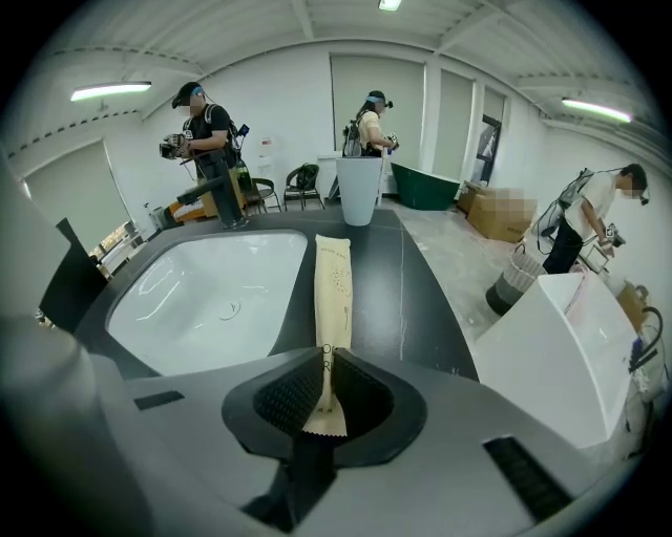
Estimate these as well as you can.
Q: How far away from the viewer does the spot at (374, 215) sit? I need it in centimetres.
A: The estimated depth of the spot at (374, 215) from the camera is 34.9 centimetres.
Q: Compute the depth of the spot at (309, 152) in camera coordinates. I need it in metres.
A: The depth of the spot at (309, 152) is 2.373 metres.
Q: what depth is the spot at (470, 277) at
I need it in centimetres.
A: The distance from the camera to the spot at (470, 277) is 123.8 centimetres.
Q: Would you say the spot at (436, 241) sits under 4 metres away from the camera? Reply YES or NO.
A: YES.
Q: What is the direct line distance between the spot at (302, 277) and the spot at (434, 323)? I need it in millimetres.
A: The spot at (302, 277) and the spot at (434, 323) sit about 167 millimetres from each other.
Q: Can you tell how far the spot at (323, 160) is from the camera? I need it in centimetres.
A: Relative to the camera, the spot at (323, 160) sits at a depth of 204.8 centimetres.
